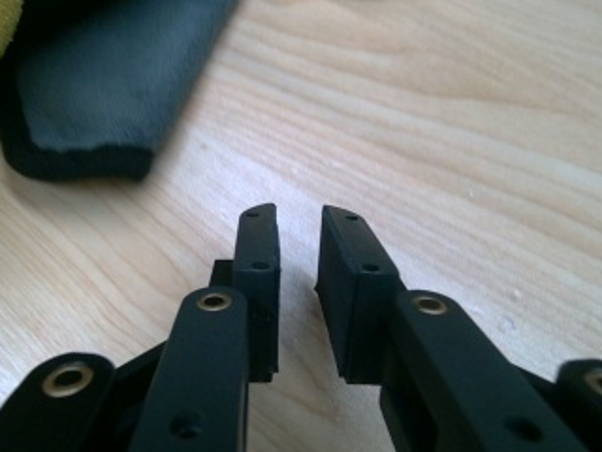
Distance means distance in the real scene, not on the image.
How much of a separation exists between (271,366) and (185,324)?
0.078 ft

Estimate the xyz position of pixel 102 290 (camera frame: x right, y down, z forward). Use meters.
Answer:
(-0.056, 0.018, 0.110)

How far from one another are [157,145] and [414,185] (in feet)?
0.281

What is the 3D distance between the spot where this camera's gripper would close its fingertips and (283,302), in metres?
0.015

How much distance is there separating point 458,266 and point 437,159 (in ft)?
0.126

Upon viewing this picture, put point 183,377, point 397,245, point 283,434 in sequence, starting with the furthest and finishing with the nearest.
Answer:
1. point 397,245
2. point 283,434
3. point 183,377

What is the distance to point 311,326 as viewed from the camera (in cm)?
11.1

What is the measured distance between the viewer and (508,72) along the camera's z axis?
6.43 inches

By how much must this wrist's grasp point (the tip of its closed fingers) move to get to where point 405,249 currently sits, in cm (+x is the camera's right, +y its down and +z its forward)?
(3.2, 0.1, 1.1)

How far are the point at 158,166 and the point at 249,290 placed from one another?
75 mm

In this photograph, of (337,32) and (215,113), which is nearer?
(215,113)

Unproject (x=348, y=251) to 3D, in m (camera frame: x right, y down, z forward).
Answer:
(0.009, 0.005, 0.081)

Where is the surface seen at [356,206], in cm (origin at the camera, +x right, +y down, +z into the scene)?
(1.7, -0.6, 13.0)

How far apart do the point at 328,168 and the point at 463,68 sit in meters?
0.073

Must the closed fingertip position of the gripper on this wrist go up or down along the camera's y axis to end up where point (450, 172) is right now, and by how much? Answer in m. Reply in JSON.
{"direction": "up", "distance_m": 0.024}

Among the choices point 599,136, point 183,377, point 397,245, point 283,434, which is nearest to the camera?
point 183,377

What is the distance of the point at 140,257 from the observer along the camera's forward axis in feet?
0.379

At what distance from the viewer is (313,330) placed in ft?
0.362

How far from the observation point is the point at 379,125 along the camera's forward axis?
14.6cm

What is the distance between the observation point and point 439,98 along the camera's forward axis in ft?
0.505

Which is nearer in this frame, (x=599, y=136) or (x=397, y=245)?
(x=397, y=245)

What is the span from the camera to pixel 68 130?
0.131 m

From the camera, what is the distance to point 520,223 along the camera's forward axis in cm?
13.2

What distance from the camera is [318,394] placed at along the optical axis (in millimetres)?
103

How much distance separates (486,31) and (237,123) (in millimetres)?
112

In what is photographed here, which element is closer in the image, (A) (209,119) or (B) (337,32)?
(A) (209,119)

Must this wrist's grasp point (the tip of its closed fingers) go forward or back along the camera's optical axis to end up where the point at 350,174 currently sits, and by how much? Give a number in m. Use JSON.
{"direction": "forward", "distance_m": 0.022}
